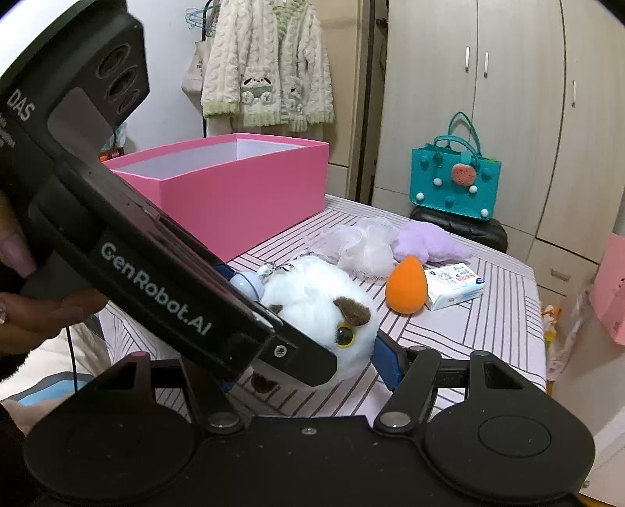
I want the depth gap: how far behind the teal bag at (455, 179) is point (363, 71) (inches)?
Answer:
about 11.2 inches
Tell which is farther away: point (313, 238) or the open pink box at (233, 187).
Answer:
point (313, 238)
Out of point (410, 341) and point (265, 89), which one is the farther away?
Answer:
point (265, 89)
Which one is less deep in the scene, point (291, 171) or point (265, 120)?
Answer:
point (291, 171)
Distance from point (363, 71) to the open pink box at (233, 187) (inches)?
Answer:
about 46.5 inches
